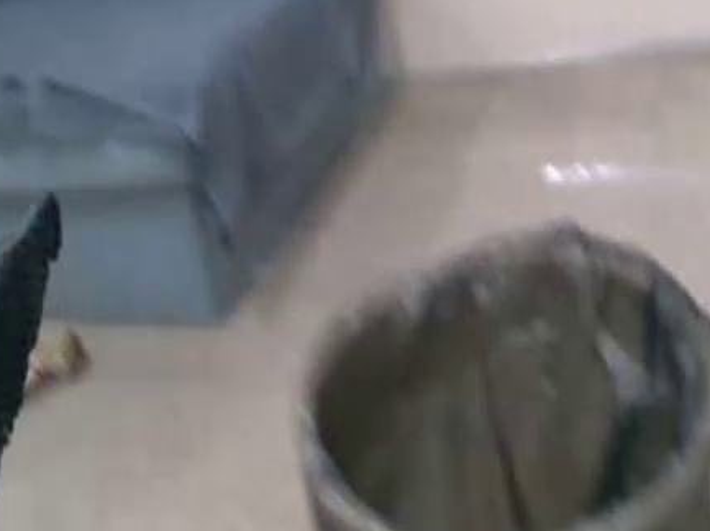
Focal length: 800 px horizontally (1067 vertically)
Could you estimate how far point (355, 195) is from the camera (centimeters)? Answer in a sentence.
The camera is separated from point (355, 195) by 142.5 cm.
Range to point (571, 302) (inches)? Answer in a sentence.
The camera sees point (571, 302) at a depth of 22.5 in.
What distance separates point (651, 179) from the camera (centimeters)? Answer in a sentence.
Point (651, 179) appears at a camera distance of 125.0 cm.
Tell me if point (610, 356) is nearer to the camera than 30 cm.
no
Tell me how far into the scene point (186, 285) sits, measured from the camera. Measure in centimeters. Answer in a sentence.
The camera sees point (186, 285) at a depth of 119.9 cm.
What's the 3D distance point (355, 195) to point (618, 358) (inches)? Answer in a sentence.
The segment joining point (355, 195) and point (618, 358) has a length of 35.0 in.
